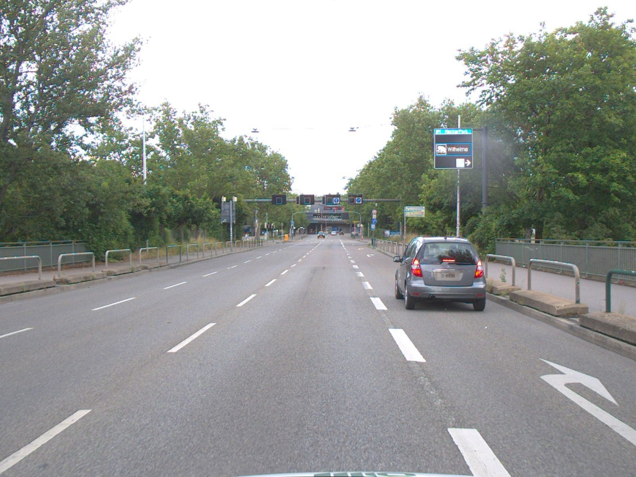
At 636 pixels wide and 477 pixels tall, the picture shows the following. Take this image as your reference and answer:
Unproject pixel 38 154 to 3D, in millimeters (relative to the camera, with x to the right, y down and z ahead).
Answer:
(-12687, -3663, 29423)

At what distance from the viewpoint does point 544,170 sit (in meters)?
30.3

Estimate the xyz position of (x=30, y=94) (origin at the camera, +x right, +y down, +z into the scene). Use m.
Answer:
(-14.26, -6.82, 32.05)

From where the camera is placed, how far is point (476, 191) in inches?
1715

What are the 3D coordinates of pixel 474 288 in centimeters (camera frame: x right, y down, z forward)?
(325, 99, 1323)

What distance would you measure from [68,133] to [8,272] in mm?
7224

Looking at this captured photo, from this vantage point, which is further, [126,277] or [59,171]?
[59,171]

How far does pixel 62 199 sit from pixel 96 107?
438 centimetres

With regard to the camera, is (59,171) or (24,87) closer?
(24,87)

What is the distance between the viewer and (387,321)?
11.9 m

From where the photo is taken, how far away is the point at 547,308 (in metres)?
12.6

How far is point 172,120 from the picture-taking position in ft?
229

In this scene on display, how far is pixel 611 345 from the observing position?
951 cm

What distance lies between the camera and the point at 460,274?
13.1 meters

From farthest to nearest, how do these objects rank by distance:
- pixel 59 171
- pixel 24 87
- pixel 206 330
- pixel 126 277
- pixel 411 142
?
pixel 411 142 → pixel 59 171 → pixel 24 87 → pixel 126 277 → pixel 206 330

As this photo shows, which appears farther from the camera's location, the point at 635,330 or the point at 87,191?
the point at 87,191

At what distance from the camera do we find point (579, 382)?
707 cm

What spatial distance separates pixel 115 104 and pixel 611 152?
77.0 ft

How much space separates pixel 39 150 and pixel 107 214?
5.71 m

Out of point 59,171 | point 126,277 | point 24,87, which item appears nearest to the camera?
point 126,277

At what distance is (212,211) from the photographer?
61.1 meters

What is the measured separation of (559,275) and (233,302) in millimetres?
12787

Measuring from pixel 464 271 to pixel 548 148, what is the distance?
2334 centimetres
